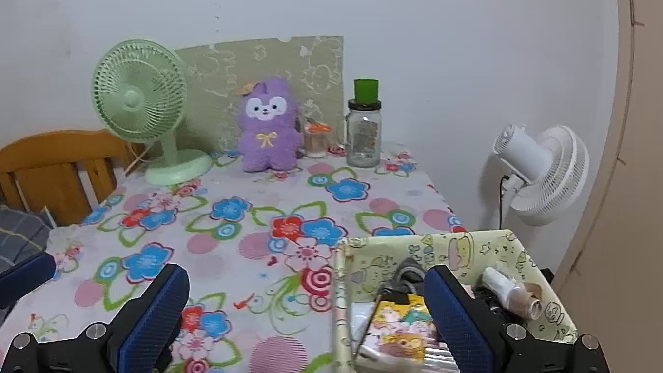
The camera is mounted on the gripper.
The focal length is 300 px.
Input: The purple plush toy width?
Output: That'd be about 124 millimetres.
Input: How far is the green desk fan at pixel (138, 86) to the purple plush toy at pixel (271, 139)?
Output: Just about 297 millimetres.
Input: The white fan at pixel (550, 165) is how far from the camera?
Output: 575 millimetres, roughly.
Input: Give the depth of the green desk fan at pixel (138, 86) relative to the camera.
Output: That's 478 millimetres.
